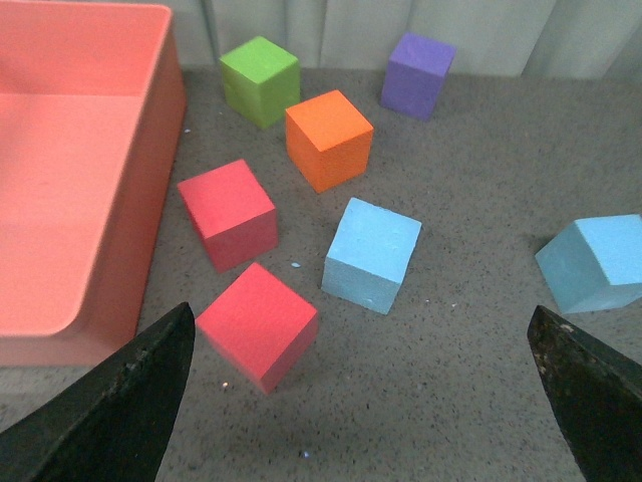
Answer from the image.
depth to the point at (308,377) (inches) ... 11.9
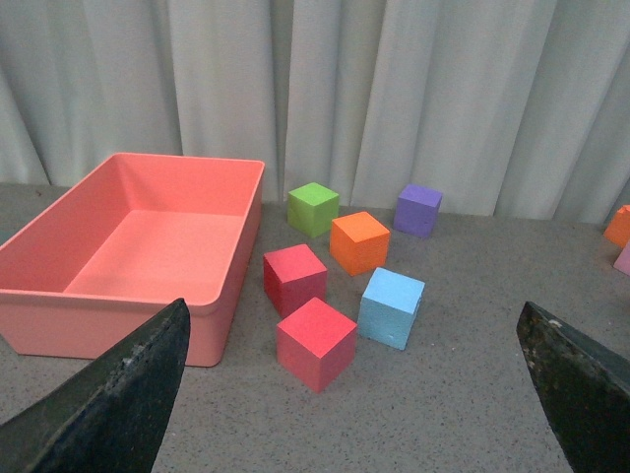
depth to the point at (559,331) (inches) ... 3.3
